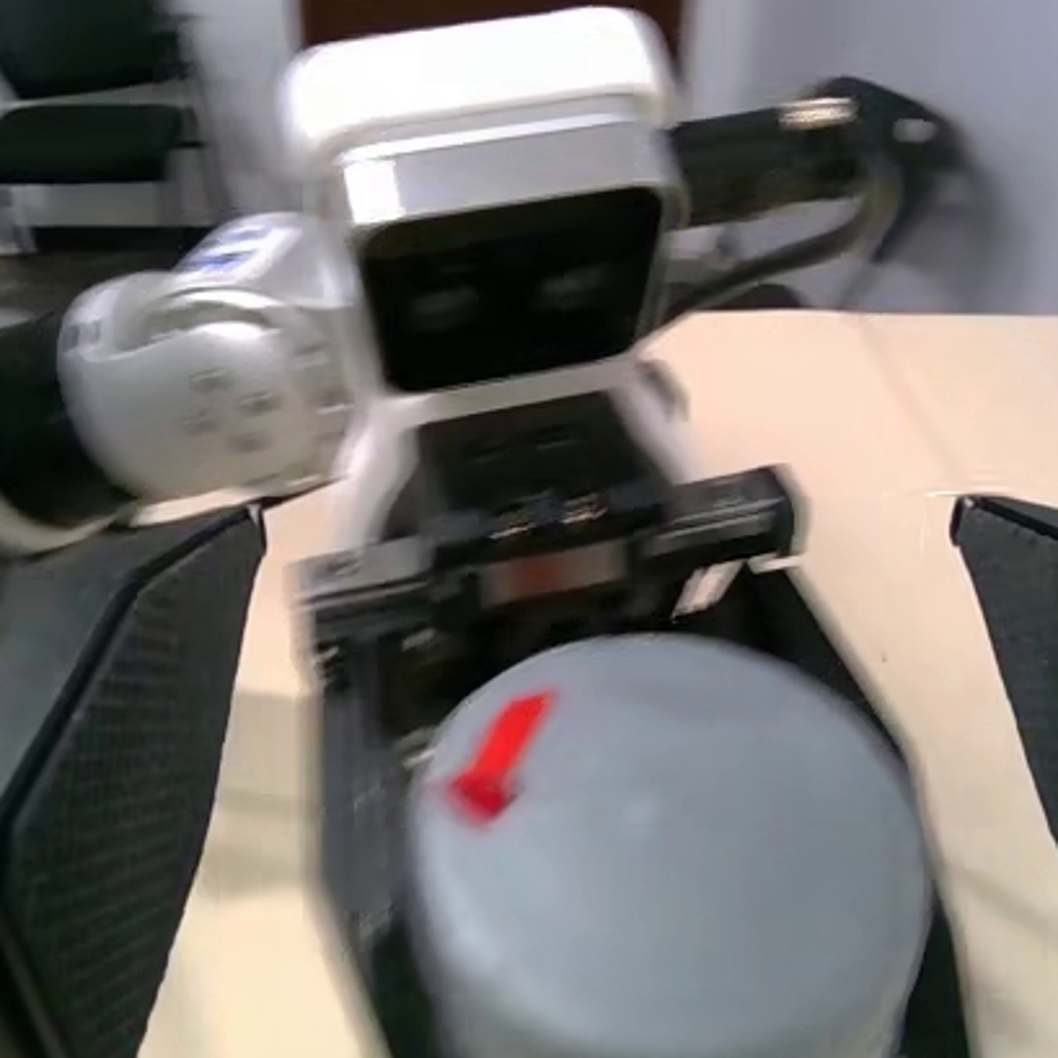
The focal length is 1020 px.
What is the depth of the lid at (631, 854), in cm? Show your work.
True size ≈ 4.4 cm
Endpoints: (407, 854), (927, 854)
Size in pixels = 927 − 407 = 520 px
Depth = focal length × true size ÷ size in pixels = 1020 × 4.4 ÷ 520 = 8.6 cm
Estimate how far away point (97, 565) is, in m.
0.078
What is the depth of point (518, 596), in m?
0.132
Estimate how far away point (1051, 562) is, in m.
0.086
